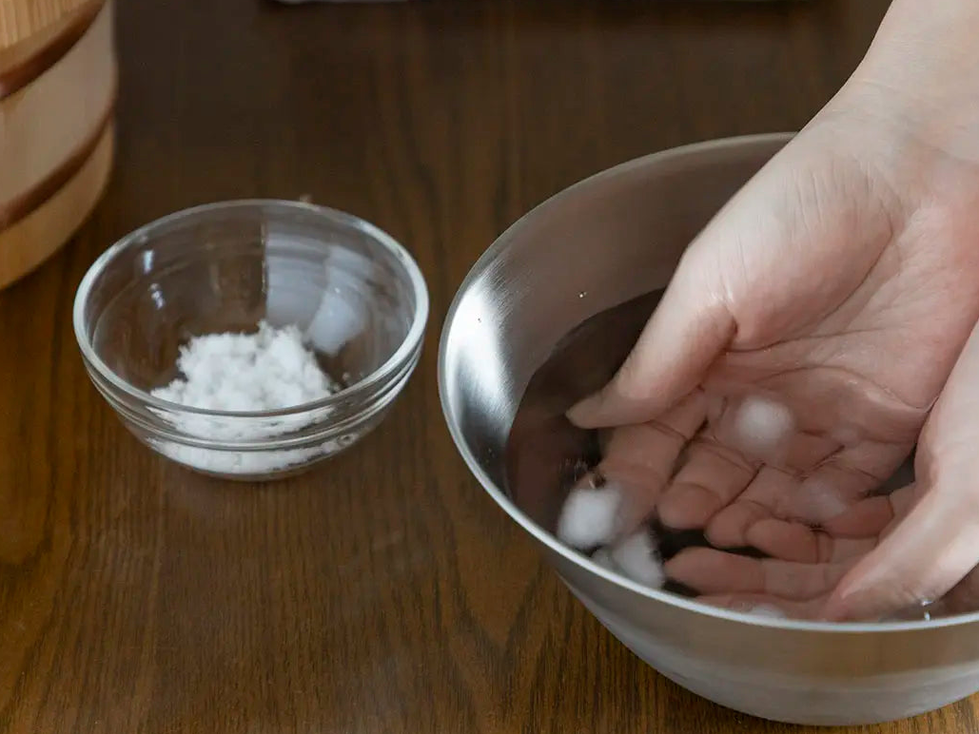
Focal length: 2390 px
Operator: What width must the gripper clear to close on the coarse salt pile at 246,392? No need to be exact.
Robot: 6 cm
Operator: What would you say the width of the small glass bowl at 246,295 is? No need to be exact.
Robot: 11 cm
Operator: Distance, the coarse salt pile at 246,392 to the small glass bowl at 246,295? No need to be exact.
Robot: 6 cm
